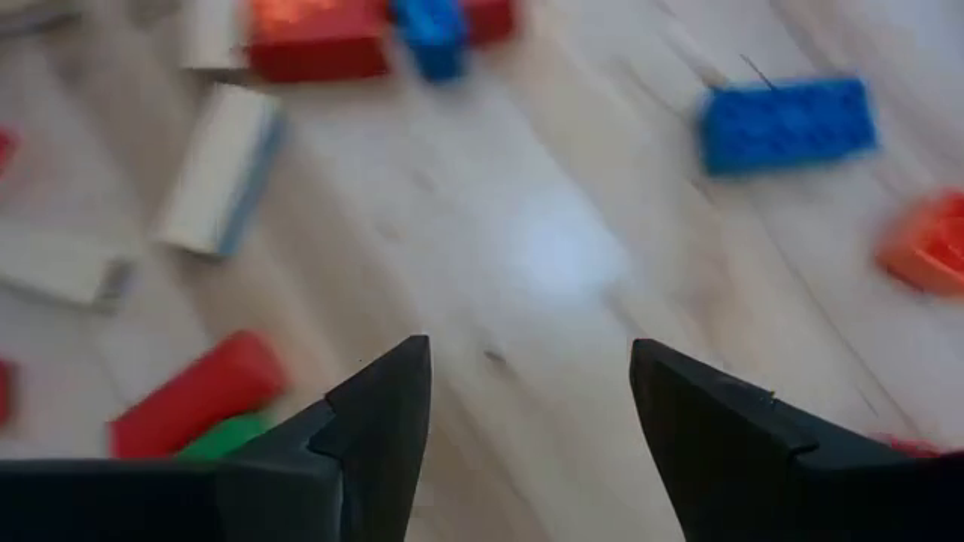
> With image x growing to the right, if the target is the blue brick located at x=794, y=125 and the gripper is at the red block located at x=232, y=381, is the error (target x minus gripper x) positive or negative?
positive
> If I nudge the blue brick located at x=794, y=125 away from the red block located at x=232, y=381, which way does it travel in the photo, right or left?
right
> Suppose a robot drags the orange block located at x=922, y=247 a little to the left. Relative to the image, is that away from the centre or toward the centre?
toward the centre
> Is the orange block located at x=922, y=247 closer to the image's left edge than to its right edge?
no
